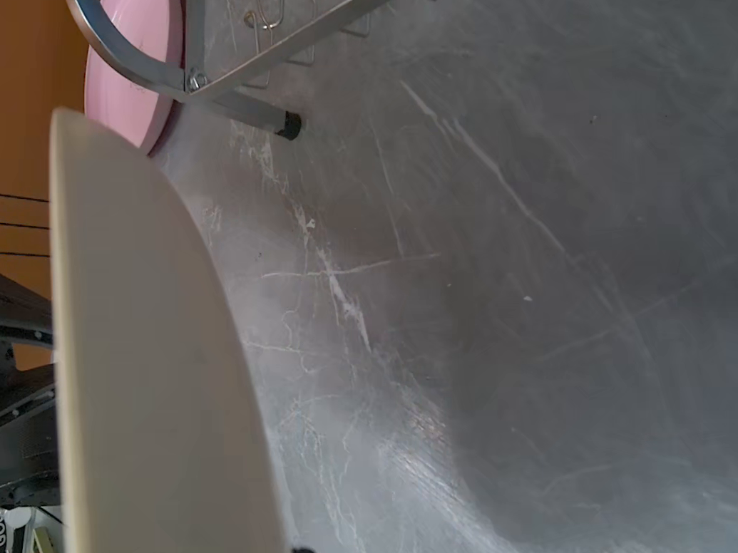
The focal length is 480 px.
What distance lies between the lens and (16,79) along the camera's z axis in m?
0.513

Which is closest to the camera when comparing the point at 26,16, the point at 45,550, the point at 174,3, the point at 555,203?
the point at 555,203

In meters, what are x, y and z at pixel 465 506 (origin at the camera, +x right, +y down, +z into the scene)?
(0.042, 0.102, 0.239)

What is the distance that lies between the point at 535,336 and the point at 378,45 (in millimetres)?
169

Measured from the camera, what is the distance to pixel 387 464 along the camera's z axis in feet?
0.873

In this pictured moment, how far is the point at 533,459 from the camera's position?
0.731 ft

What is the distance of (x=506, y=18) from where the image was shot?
0.787 ft

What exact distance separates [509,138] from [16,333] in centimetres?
22.2

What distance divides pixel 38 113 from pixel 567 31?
1.952 feet

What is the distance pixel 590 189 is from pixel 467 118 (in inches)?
2.53

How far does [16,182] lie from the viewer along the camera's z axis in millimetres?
539

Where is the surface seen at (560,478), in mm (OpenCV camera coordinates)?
(74, 78, 217)

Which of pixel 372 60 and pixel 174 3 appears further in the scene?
pixel 174 3

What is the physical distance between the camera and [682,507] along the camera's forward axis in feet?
0.636

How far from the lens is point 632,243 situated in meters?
0.207

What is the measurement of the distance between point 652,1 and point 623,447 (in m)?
0.153

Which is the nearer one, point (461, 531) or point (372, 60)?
point (461, 531)

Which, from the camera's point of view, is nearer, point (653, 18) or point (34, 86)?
point (653, 18)

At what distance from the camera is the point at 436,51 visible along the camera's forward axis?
0.856 feet

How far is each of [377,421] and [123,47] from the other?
22.9 centimetres

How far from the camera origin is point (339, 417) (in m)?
0.287

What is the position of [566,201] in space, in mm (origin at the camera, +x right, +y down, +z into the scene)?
(75, -28, 221)

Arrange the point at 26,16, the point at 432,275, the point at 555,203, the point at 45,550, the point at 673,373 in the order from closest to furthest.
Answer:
1. the point at 673,373
2. the point at 555,203
3. the point at 432,275
4. the point at 26,16
5. the point at 45,550
